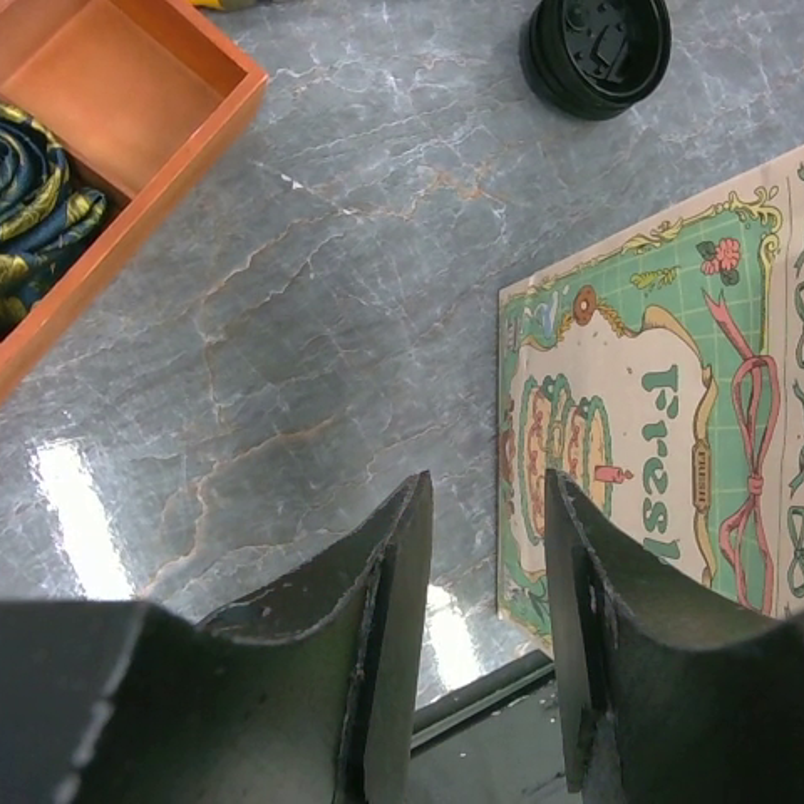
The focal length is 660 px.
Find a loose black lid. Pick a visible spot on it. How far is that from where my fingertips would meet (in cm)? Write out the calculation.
Where the fingertips would meet: at (486, 486), depth ~ 14.9 cm
Loose black lid: at (600, 49), depth ~ 41.7 cm
Ahead = object depth - fingertip depth = 41.7 - 14.9 = 26.8 cm
Right of the fingertips ~ 7.0 cm
Down from the fingertips ~ -24.6 cm
Distance = sqrt(ahead**2 + right**2 + down**2) = sqrt(26.8**2 + 7.0**2 + (-24.6)**2) = 37.0 cm
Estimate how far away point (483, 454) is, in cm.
41.8
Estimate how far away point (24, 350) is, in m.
0.277
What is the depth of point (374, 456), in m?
0.386
